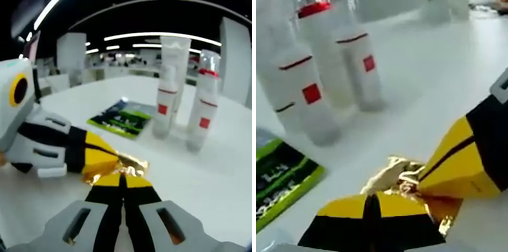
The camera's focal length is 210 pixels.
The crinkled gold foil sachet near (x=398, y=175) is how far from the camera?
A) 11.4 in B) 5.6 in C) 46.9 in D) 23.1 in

B)

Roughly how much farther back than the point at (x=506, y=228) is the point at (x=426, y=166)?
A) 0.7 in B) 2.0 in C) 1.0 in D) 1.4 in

D)

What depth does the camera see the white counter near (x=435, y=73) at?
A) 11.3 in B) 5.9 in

A)

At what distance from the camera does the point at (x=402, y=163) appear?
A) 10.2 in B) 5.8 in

B)

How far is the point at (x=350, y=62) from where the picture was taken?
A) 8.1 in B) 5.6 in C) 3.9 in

A)

